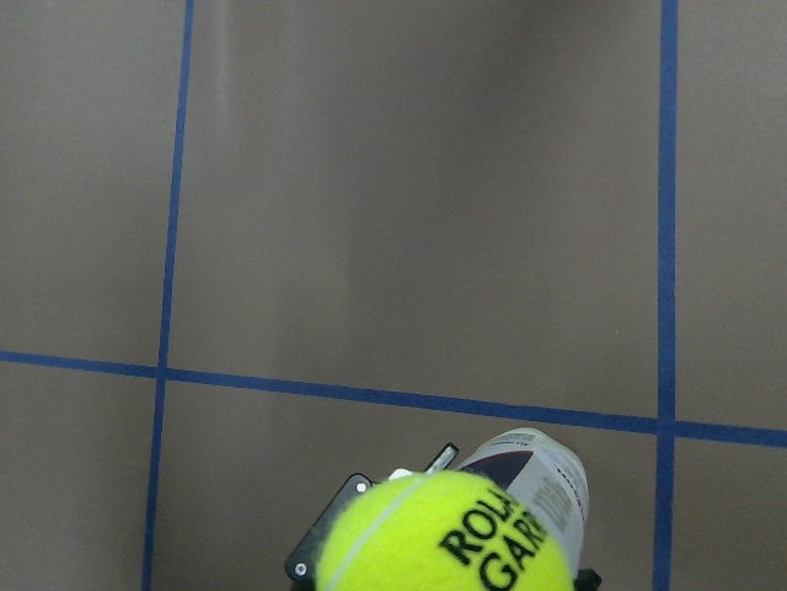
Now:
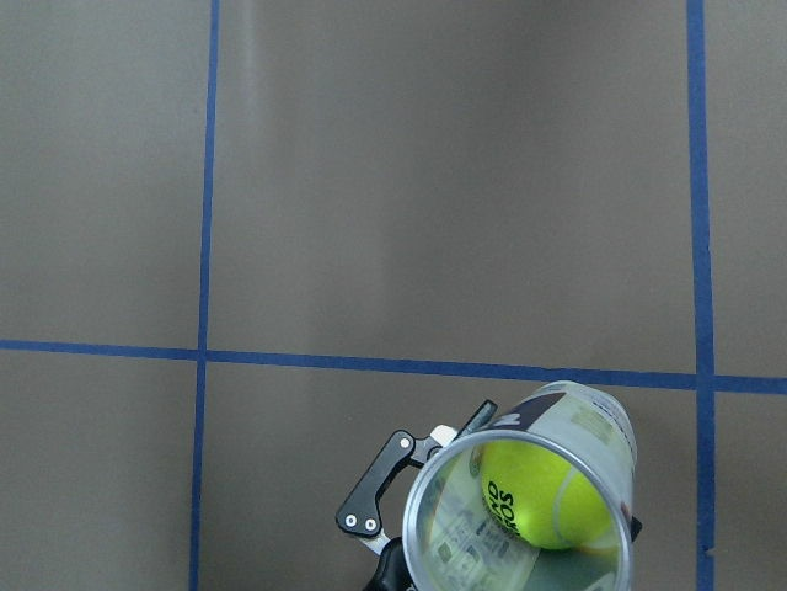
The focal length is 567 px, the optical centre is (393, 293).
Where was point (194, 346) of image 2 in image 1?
[155, 363]
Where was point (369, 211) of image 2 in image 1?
[338, 235]
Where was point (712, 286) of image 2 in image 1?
[676, 331]
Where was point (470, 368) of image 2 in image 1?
[433, 401]
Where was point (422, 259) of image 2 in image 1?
[389, 287]
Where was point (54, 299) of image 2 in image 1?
[12, 308]
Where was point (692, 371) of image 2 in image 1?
[654, 415]
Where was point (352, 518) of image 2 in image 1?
[302, 567]
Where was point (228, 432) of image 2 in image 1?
[185, 455]
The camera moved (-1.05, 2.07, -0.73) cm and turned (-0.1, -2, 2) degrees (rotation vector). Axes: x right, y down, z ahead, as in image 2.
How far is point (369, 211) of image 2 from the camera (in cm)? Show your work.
In image 1: (338, 235)
Lens distortion: small
With the camera's turn undone = (338, 235) rotated by (0.1, 2, -2) degrees = (356, 236)
Disparity in y = 236 - 211 = 25 px
Pixels from centre = 236 - 293 = -57 px
Depth = (focal length * move down - pixels from centre * move ahead) / disparity = (567 * 2.07 - (-57) * (-0.73)) / 25 = (1173.69 - 41.61) / 25 = 1132.08 / 25 = 45.3 cm
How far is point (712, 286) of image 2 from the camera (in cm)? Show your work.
In image 1: (676, 331)
Lens distortion: small
With the camera's turn undone = (676, 331) rotated by (0.1, 2, -2) degrees = (702, 320)
Disparity in y = 320 - 286 = 34 px
Pixels from centre = 320 - 293 = 27 px
Depth = (focal length * move down - pixels from centre * move ahead) / disparity = (567 * 2.07 - 27 * (-0.73)) / 34 = (1173.69 - (-19.71)) / 34 = 1193.4 / 34 = 35.1 cm
